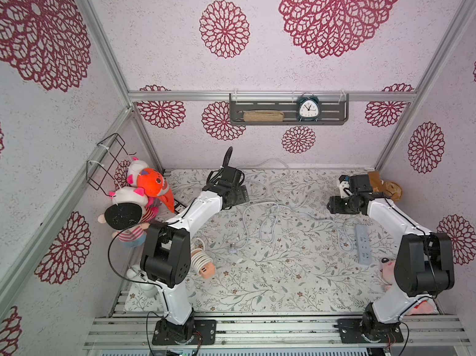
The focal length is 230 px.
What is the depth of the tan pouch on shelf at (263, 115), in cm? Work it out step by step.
Actual size ≈ 16.4 cm
Edges: (242, 115), (284, 115)
Apparent size = 284 − 242 = 42 px
Distance from the camera = focal length × actual size ÷ apparent size = 230 × 16.4 ÷ 42 = 89.8 cm
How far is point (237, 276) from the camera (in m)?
0.878
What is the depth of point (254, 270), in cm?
89.4
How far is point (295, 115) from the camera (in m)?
0.948
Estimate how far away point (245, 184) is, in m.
1.181
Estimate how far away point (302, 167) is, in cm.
128.1
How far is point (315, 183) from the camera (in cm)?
118.7
